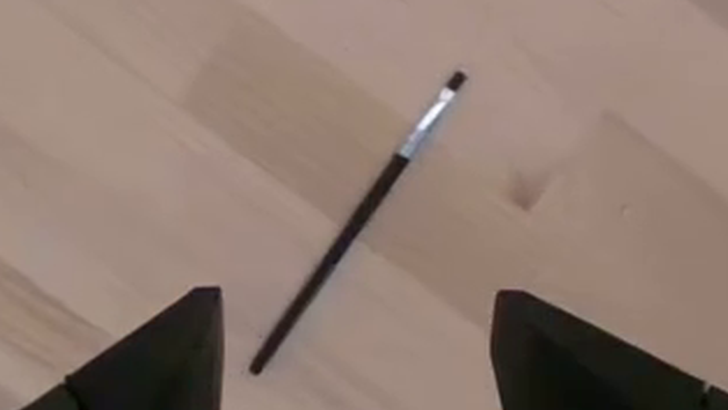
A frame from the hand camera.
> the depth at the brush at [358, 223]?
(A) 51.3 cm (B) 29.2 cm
B
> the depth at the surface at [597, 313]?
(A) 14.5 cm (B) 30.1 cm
B
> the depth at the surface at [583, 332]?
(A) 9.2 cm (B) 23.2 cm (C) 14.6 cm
A
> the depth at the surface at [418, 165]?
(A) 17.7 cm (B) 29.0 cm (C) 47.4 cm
B
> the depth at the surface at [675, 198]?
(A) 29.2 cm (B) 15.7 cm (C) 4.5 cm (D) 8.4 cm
A
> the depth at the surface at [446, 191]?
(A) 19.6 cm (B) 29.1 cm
B
